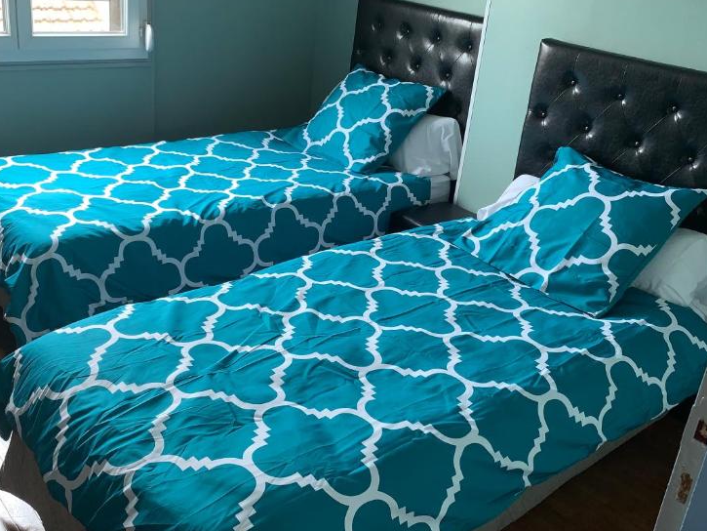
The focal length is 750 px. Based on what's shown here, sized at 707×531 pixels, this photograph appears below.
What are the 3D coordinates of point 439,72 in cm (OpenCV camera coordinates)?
(38, -85, 330)

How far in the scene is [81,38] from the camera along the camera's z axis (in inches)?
134

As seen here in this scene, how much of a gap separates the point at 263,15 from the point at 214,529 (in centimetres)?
303

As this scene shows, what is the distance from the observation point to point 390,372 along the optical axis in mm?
1884

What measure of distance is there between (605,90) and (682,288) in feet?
2.42

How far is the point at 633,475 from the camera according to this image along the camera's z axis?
2.31 m

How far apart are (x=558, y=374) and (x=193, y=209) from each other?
55.7 inches

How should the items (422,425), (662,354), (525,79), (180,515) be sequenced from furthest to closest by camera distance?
(525,79) → (662,354) → (422,425) → (180,515)

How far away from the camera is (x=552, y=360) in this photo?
199cm

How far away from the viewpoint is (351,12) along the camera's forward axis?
3.80 m

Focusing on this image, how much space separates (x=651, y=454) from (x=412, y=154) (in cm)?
155

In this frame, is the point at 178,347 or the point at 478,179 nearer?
the point at 178,347

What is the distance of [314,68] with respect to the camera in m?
4.12

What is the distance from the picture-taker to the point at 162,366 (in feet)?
5.94

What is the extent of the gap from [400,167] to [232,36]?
1190 millimetres

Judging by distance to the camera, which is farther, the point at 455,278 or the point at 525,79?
the point at 525,79

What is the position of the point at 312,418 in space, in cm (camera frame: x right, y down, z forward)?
(-9, 34, 168)

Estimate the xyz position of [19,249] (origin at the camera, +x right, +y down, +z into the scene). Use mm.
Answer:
(-1058, -51, 2381)

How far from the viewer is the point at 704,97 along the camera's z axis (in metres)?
2.34

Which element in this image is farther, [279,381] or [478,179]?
[478,179]

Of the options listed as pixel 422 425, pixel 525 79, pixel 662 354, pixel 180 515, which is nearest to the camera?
pixel 180 515

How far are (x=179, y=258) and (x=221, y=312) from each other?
1.99ft

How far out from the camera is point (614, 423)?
199 cm
